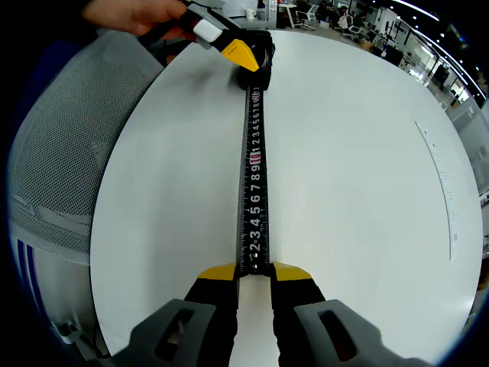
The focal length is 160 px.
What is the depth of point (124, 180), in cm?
16.3
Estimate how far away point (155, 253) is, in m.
0.13
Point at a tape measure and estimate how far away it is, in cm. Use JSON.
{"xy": [254, 250], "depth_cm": 11.4}
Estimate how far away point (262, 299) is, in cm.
11.6
